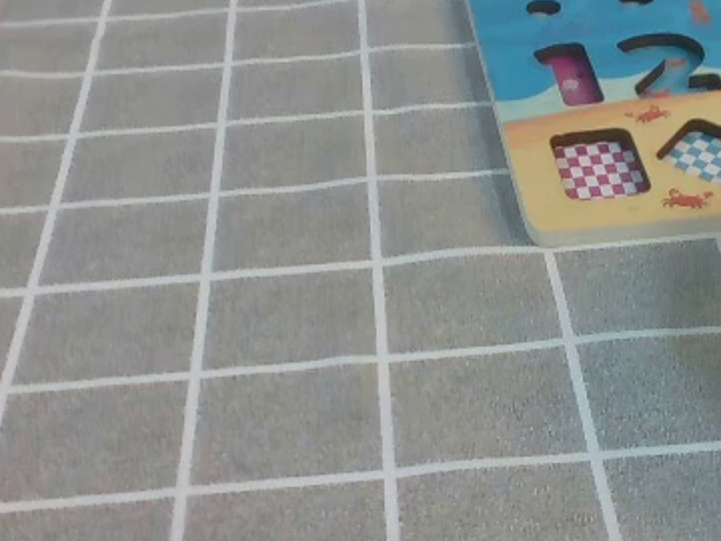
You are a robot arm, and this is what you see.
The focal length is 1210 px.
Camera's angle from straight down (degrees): 51 degrees
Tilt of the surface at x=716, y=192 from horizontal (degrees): 3 degrees
